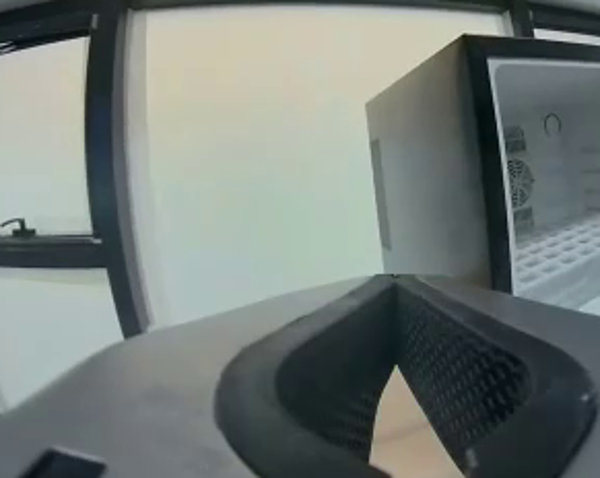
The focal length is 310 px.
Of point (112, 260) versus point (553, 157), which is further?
point (112, 260)

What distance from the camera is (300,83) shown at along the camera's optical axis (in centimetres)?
99.3

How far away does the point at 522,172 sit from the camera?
435 mm

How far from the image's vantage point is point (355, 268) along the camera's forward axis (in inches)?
44.77

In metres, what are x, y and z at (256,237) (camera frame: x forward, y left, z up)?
(1.107, 0.145, 0.002)

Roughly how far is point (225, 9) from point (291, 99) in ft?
1.385

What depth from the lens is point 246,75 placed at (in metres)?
0.985

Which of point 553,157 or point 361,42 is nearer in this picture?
point 553,157

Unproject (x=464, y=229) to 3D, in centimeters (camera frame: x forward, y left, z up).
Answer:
(27.2, -15.2, 0.1)

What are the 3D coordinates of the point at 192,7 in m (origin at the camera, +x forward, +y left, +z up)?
(0.919, 0.437, 0.776)

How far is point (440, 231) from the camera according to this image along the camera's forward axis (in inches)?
12.84

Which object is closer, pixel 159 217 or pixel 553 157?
pixel 553 157

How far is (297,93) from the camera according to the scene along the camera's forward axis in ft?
3.284

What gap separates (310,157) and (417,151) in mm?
737

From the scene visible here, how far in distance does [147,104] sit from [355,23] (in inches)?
31.76

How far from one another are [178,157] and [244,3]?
1.944 ft

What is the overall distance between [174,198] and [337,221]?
1.826ft

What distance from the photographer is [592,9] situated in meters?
0.841

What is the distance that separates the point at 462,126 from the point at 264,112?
2.915 feet

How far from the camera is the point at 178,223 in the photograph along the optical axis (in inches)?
43.20

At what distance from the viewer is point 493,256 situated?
242 mm
